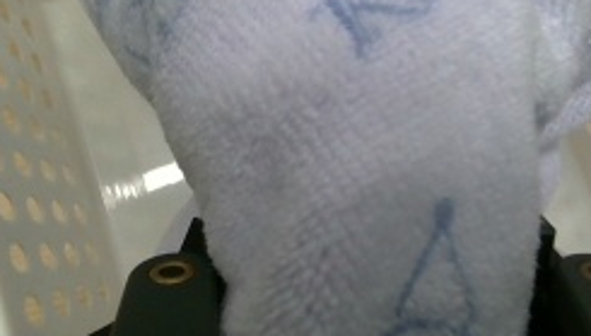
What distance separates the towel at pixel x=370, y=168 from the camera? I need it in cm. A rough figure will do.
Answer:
Looks like 6cm.
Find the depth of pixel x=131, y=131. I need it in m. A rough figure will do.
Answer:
Close to 0.22m.
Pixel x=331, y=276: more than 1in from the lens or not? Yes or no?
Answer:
Yes
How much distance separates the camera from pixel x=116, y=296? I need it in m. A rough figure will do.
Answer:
The camera is 0.20m from pixel x=116, y=296.
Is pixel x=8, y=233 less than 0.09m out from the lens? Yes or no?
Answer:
No
